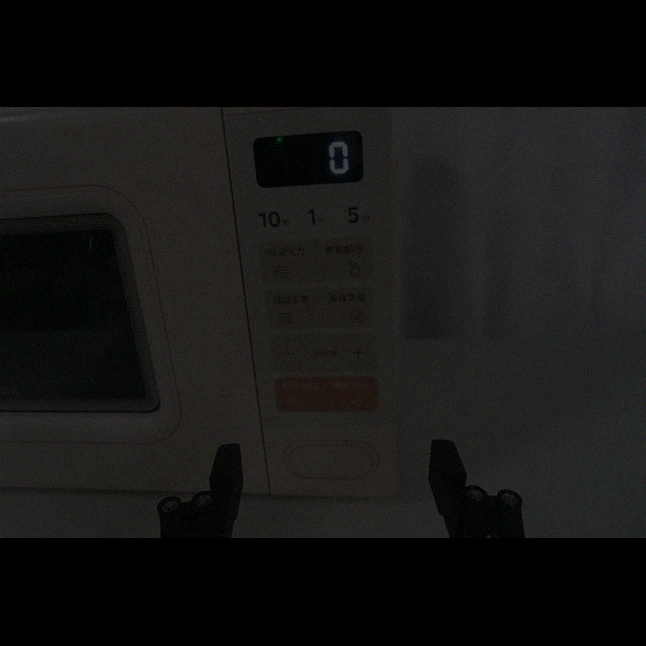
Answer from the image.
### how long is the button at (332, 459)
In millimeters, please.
57 mm

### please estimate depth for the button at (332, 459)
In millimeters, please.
288 mm

